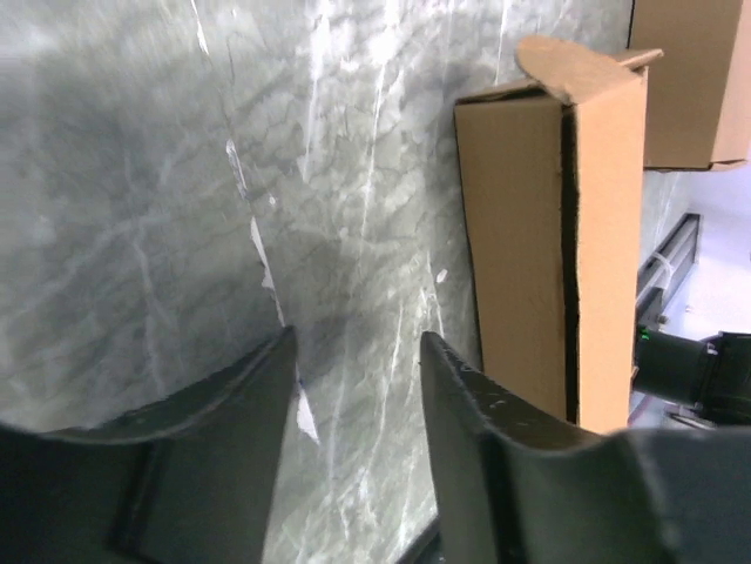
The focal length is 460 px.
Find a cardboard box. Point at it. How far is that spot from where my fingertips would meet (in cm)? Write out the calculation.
Where the fingertips would meet: at (355, 339), depth ≈ 14.9 cm
Cardboard box: at (552, 143), depth ≈ 15.3 cm
Forward = object depth − fingertip depth = 15.3 − 14.9 = 0.4 cm
Right of the fingertips ≈ 6.6 cm
Down from the fingertips ≈ -6.5 cm
Straight-line distance = √(forward² + right² + down²) = √(0.4² + 6.6² + (-6.5)²) = 9.3 cm
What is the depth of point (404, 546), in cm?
23.4
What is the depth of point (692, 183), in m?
0.565
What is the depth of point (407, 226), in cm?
18.7
